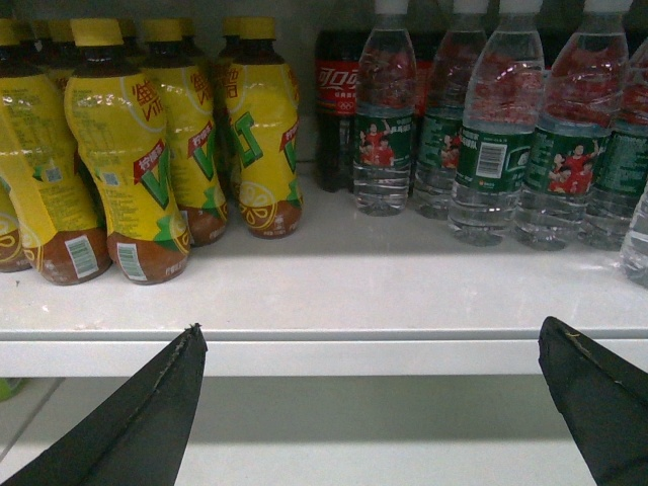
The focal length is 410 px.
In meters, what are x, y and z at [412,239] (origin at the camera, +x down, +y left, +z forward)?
(-0.016, -0.085, 0.436)

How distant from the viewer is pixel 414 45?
0.434 meters

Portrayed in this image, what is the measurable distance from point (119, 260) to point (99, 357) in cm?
8.1

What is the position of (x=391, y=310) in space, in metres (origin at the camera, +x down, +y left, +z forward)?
(0.046, -0.047, 0.334)

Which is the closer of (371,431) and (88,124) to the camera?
(88,124)

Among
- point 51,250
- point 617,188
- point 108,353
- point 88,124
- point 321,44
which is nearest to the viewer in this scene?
point 88,124

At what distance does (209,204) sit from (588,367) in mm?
373

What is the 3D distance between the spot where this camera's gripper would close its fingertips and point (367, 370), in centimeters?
22.7

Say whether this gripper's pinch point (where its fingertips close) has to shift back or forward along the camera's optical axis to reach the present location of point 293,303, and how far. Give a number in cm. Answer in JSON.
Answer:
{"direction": "forward", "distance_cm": 24.2}

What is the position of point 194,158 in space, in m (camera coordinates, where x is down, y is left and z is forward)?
(-0.088, 0.127, 0.371)

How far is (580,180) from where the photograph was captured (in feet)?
1.209

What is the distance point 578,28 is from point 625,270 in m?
0.218

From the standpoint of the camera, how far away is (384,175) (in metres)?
0.456

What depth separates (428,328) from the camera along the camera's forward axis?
315mm

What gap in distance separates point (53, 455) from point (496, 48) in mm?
395

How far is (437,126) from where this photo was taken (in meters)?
0.428

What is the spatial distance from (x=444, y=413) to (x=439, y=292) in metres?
0.269

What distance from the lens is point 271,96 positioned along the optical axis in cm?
35.7

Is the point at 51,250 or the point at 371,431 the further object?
the point at 371,431

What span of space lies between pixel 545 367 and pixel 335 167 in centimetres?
45.2

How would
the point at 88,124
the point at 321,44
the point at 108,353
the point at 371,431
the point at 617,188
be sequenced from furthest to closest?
the point at 371,431 → the point at 321,44 → the point at 617,188 → the point at 108,353 → the point at 88,124

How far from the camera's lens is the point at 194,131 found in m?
0.358

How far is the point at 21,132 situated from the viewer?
0.290 meters

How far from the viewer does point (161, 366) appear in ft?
0.268

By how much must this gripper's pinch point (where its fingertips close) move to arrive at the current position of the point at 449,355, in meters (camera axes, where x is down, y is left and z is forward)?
(0.056, -0.080, 0.212)

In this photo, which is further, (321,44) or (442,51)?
(321,44)

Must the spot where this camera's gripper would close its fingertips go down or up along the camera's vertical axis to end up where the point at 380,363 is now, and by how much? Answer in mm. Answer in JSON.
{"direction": "down", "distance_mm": 62}
